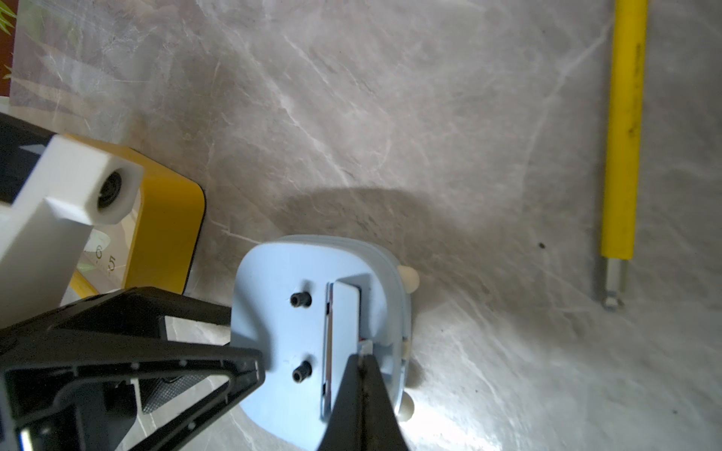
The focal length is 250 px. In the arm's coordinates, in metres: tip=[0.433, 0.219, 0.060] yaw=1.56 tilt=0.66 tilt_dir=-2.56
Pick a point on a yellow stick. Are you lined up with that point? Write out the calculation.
Yellow stick: at (635, 29)
Going straight down, the gripper lands at: (396, 329)
Gap right in the image ≈ 0.101 m
Gap up in the image ≈ 0.122 m
Image right, in the arm's axes = (cos(yaw), sin(yaw)) = (cos(1.56), sin(1.56)) = (0.011, 1.000)
Image up, in the arm's axes = (-sin(yaw), cos(yaw)) = (-1.000, 0.011)
Move = gap right · image right + gap up · image up = 0.101 · (0.011, 1.000) + 0.122 · (-1.000, 0.011) = (-0.121, 0.102) m
Goal = tip + move = (0.433, 0.219) + (-0.121, 0.102) = (0.312, 0.321) m
Length of the move = √((-0.121)² + 0.102²) = 0.158 m
Lined up (within 0.02 m)? 0.158 ≥ 0.02, so no
